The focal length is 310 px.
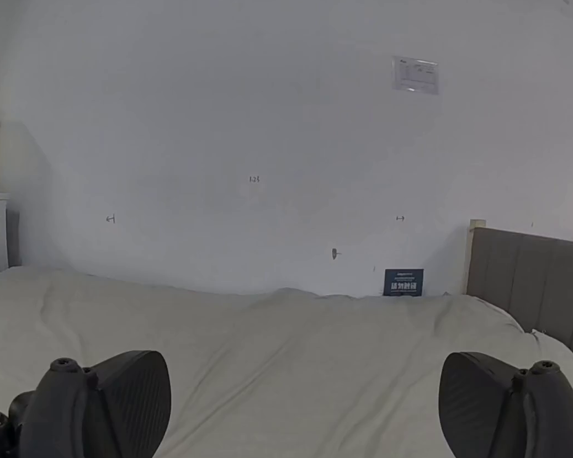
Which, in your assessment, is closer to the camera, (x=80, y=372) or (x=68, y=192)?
(x=80, y=372)

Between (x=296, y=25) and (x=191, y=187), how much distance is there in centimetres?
83.5

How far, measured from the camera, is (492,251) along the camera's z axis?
0.986m

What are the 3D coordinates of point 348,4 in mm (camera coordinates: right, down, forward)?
(269, -1016, 1161)

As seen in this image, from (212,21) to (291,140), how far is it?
67.8 centimetres

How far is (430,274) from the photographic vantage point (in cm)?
125.5

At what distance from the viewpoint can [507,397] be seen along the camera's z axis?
61 mm

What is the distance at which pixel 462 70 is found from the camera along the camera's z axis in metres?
1.176

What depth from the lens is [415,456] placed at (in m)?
0.373

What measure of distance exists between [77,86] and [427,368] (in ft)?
5.840

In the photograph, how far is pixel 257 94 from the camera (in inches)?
47.62

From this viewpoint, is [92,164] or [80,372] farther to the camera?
[92,164]

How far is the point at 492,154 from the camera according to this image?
1.203 metres

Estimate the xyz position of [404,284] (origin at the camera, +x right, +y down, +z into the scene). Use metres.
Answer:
(0.500, 0.240, 1.260)

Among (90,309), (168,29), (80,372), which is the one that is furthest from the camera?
(168,29)

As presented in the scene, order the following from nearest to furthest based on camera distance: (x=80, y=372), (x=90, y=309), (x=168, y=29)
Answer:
(x=80, y=372) < (x=90, y=309) < (x=168, y=29)

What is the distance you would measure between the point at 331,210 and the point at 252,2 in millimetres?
1007

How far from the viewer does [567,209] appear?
1205mm

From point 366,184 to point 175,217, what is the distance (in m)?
0.795

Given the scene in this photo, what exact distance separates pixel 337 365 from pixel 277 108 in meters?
0.978

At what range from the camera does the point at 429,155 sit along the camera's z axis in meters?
1.215

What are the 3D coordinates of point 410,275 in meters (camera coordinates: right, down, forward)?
(0.526, 0.201, 1.257)

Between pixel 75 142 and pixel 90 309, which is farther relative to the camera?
pixel 75 142
